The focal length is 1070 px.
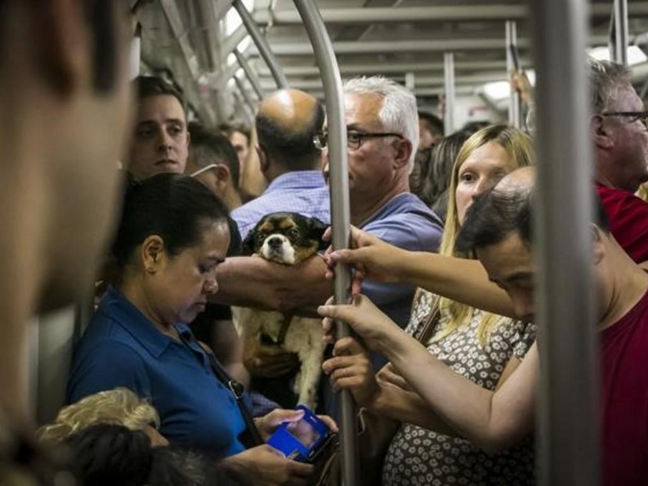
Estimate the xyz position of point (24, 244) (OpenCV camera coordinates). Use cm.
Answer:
(-17, 0, 59)

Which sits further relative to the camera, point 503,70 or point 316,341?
point 503,70

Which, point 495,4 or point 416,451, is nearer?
point 416,451

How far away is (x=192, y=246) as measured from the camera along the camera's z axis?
2066 millimetres

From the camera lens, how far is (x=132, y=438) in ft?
4.53

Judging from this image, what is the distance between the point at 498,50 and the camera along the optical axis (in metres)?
6.62

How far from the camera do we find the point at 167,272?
204 cm

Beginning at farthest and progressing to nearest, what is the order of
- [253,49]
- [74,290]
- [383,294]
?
[253,49] > [383,294] > [74,290]

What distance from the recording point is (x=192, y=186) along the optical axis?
213 cm

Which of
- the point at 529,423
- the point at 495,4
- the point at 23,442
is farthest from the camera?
the point at 495,4

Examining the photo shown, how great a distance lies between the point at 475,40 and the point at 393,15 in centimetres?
177

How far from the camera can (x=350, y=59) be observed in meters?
7.56

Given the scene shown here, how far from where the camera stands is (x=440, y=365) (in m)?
1.89

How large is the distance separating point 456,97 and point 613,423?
29.4 ft

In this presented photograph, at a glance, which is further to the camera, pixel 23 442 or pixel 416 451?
pixel 416 451

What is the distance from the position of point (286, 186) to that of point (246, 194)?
1.95 m

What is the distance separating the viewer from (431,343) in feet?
7.13

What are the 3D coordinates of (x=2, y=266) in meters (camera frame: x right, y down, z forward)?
(-0.18, 0.01, 0.59)

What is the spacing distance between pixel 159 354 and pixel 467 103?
889cm

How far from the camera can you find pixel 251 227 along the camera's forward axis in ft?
8.97

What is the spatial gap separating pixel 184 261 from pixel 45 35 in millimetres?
1479

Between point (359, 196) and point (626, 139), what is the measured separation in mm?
646

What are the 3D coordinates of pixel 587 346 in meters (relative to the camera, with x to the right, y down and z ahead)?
(0.20, 0.08, 0.81)
